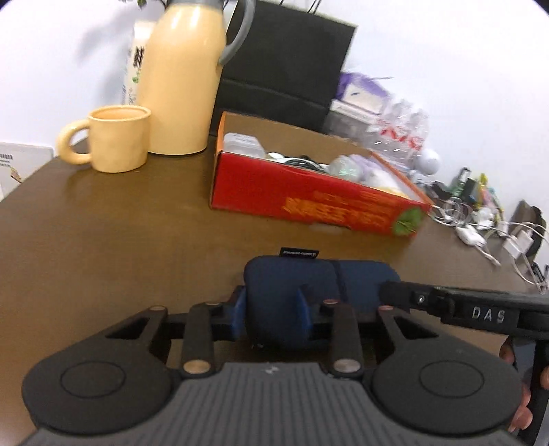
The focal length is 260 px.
[request] For the red box at (x=309, y=199) and the brown tabletop at (x=120, y=233), whose distance to the camera is larger?
[reply] red box
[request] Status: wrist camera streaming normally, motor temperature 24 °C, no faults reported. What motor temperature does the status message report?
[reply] 24 °C
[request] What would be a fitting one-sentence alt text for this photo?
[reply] A dark gripper reaches over a brown table holding a red box of items, a yellow mug and a yellow pitcher.
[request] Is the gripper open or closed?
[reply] Closed or nearly closed
[request] Determine whether the point at (x=99, y=149) is located at a distance greater than 0.1m from the camera. Answer yes or no.
[reply] Yes
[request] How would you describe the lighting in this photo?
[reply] The scene is brightly lit, with soft reflections on the tabletop and a pale, washed-out wall behind.
